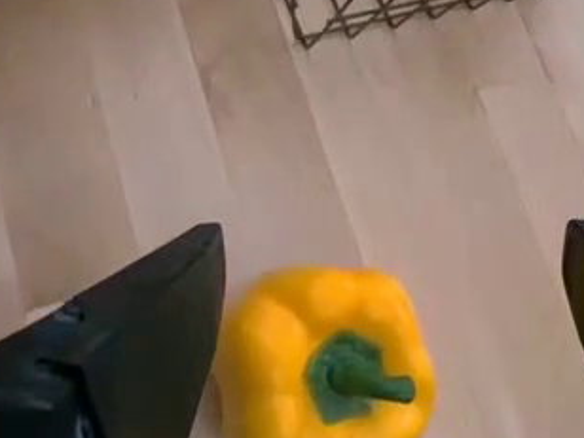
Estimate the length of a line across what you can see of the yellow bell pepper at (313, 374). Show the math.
Actual size: about 6.9 cm
Edges: (220, 389), (426, 358)
Size in pixels = sqrt((426 - 220)^2 + (389 - 358)^2) = 208 px
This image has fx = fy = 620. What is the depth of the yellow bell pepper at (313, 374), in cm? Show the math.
Depth = focal length * actual size / size in pixels = 620 * 6.9 / 208 = 20.6 cm
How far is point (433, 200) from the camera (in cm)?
30.5
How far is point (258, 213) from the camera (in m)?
0.280
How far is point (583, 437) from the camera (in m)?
0.287
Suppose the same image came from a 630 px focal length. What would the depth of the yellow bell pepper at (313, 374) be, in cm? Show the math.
Depth = focal length * actual size / size in pixels = 630 * 6.9 / 208 = 20.9 cm
